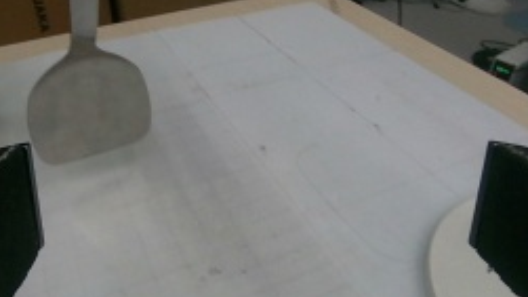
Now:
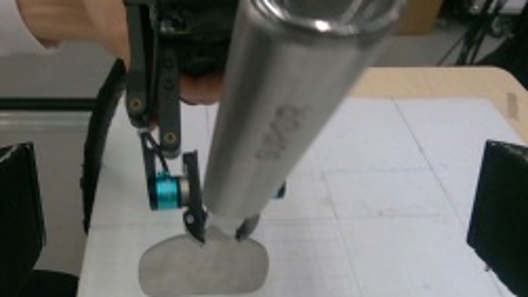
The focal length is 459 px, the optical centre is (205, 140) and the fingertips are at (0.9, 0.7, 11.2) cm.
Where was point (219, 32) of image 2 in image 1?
out of view
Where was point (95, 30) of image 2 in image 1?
out of view
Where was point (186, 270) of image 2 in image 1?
[75, 122]
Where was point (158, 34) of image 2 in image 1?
out of view
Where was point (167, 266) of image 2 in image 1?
[56, 120]
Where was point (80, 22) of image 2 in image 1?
out of view
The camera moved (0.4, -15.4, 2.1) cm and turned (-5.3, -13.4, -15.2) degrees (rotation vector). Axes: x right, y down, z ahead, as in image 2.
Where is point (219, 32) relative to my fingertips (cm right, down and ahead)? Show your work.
Same point in image 1: out of view, so can't triangulate
Depth by eye ≈ 21.2 cm
Right of the camera = (x − centre x) × depth ÷ focal length = (219 − 205) × 21.2 ÷ 459 = 0.6 cm
Down from the camera = (y − centre y) × depth ÷ focal length = (32 − 140) × 21.2 ÷ 459 = -5.0 cm
From the fingertips = (right, down, depth) − fingertips = (0.6, -5.0, 21.2) − (0.9, 0.7, 11.2) = (-0.3, -5.7, 10.0) cm
Would the fingertips close on that exact spot? no
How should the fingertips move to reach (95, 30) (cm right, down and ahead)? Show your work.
Same point in image 1: out of view, so can't triangulate
Depth by eye ≈ 30.7 cm
Right of the camera = (x − centre x) × depth ÷ focal length = (95 − 205) × 30.7 ÷ 459 = -7.4 cm
Down from the camera = (y − centre y) × depth ÷ focal length = (30 − 140) × 30.7 ÷ 459 = -7.4 cm
From the fingertips = (right, down, depth) − fingertips = (-7.4, -7.4, 30.7) − (0.9, 0.7, 11.2) = (-8.3, -8.1, 19.5) cm
Would the fingertips close on that exact spot? no
